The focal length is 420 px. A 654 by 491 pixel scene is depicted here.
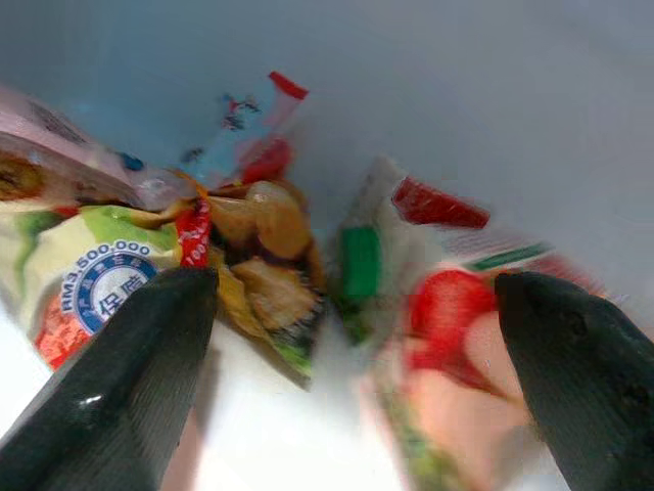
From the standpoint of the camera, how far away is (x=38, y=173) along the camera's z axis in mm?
103

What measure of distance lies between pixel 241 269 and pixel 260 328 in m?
0.019

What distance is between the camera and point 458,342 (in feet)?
0.345

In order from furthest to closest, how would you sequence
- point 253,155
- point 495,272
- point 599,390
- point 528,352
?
point 253,155 > point 495,272 > point 528,352 > point 599,390

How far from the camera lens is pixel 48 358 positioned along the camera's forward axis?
0.306 ft

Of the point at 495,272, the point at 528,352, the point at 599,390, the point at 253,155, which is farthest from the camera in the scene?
the point at 253,155

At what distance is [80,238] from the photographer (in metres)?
0.096

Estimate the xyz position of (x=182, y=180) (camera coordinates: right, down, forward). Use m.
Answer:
(-0.042, -0.017, 0.120)

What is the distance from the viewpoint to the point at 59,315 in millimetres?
91

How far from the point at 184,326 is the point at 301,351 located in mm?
67

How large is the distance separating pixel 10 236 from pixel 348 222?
10.8 cm

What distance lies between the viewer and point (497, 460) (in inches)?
3.95

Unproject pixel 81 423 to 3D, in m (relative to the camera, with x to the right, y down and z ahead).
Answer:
(-0.031, 0.023, 0.052)

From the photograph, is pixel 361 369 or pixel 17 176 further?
pixel 361 369

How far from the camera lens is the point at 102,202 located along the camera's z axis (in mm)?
110

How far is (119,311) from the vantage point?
0.071 metres

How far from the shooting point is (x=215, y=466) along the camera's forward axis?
0.105 metres

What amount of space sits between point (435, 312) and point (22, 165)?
112 mm

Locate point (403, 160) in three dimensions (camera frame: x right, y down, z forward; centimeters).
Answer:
(3.0, -3.2, 16.4)

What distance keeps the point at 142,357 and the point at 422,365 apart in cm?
7.6

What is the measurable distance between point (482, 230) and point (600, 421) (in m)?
0.090

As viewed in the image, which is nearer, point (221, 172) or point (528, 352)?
point (528, 352)

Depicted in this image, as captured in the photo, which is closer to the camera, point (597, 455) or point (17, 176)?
point (597, 455)
